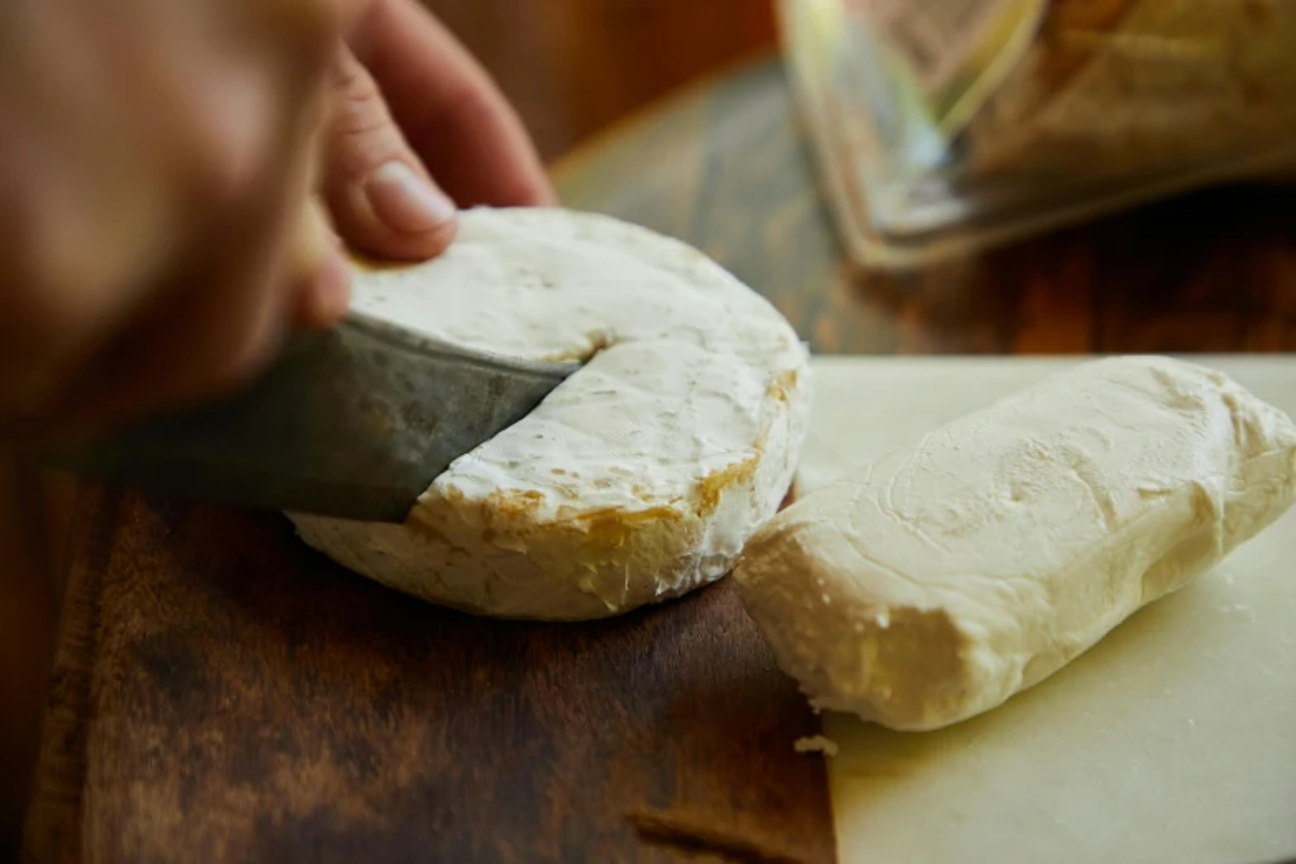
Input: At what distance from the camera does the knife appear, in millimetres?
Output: 360
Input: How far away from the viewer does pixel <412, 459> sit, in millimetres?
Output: 379
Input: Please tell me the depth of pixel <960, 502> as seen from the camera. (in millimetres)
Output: 378
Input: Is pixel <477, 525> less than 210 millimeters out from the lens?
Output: no
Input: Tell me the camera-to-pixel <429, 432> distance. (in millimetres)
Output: 382
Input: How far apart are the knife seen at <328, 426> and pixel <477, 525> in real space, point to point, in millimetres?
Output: 39
